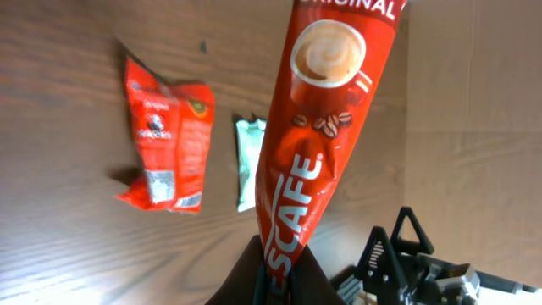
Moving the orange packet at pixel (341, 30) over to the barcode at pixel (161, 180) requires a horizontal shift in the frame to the left.
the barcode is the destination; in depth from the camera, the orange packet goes farther
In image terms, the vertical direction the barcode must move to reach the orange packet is up.
